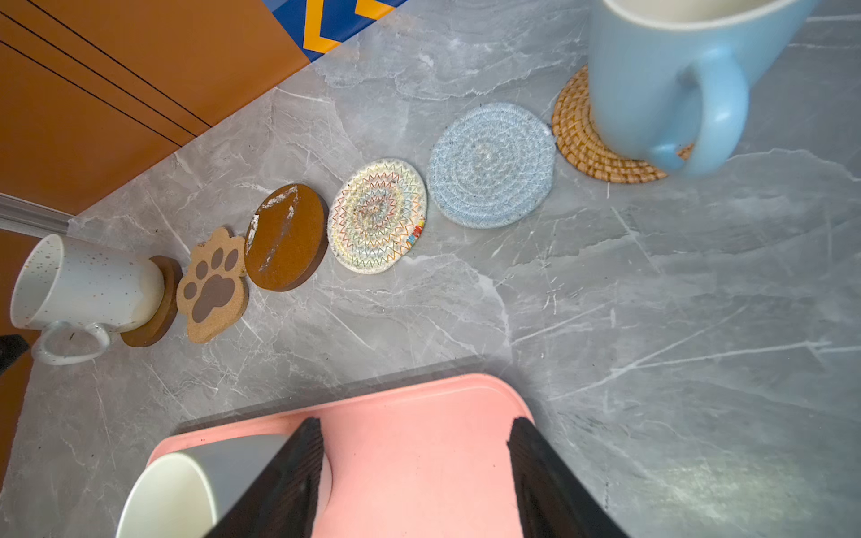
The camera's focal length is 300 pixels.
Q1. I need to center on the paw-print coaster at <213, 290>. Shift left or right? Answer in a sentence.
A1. To reach the paw-print coaster at <213, 290>, the hand has to go left.

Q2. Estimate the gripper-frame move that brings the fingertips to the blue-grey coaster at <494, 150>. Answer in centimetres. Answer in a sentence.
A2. The hand-frame displacement from the fingertips to the blue-grey coaster at <494, 150> is 6 centimetres right, 5 centimetres up and 20 centimetres forward.

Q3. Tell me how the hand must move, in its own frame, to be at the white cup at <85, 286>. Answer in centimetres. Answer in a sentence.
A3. Using the gripper's own axes, the move from the fingertips to the white cup at <85, 286> is 33 centimetres left, 7 centimetres down and 20 centimetres forward.

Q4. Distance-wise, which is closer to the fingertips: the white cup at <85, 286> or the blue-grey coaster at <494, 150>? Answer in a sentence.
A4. Comparing the white cup at <85, 286> with the blue-grey coaster at <494, 150>, the fingertips are nearer to the blue-grey coaster.

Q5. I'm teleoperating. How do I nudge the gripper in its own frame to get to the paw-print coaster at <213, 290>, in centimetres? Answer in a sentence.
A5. The TCP reaches the paw-print coaster at <213, 290> after a tool-frame translation of 23 centimetres left, 10 centimetres down and 23 centimetres forward.

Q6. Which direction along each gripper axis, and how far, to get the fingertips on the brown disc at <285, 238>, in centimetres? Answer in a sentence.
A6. The TCP reaches the brown disc at <285, 238> after a tool-frame translation of 14 centimetres left, 3 centimetres down and 23 centimetres forward.

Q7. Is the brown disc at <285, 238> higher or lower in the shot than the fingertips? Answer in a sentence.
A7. The brown disc at <285, 238> is higher in the shot.

